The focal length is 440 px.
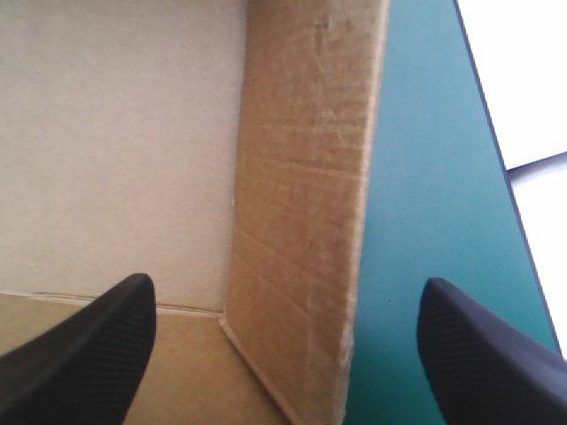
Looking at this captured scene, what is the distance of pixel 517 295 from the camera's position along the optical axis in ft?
0.781

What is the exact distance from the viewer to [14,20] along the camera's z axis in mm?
227

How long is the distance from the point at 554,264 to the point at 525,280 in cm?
4.7

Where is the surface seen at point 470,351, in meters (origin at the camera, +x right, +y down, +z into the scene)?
(0.040, 0.034, 0.093)

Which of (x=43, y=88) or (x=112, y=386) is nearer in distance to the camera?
(x=112, y=386)

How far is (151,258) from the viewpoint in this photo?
239mm

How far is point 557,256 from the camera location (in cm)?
26.9

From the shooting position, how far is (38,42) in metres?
0.228

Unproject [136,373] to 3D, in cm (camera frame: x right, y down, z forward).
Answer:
(-3.6, 4.5, 11.0)

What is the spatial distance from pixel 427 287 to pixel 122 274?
175 millimetres

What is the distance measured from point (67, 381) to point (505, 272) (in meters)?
0.225

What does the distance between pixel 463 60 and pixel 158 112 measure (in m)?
0.162

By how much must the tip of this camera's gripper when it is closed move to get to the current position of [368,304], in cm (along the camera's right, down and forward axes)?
(4.6, 2.9, 11.7)

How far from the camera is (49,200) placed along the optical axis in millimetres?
237

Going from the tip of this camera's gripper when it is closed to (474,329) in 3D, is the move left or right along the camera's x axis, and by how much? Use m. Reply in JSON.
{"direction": "right", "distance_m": 0.039}

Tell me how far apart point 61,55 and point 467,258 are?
0.239m

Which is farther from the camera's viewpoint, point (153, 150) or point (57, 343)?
point (153, 150)

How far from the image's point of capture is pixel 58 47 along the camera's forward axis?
0.228 metres

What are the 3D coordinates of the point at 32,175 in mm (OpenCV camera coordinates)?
(-134, -9, 236)

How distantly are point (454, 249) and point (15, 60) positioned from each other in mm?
251

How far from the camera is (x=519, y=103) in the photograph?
0.270 m

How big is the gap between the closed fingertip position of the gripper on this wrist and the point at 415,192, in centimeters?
13.7

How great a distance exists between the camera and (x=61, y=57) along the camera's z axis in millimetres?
228

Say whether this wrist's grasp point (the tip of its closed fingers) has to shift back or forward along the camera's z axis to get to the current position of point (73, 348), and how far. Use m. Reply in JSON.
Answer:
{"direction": "back", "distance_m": 0.041}

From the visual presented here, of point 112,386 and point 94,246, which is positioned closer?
point 112,386
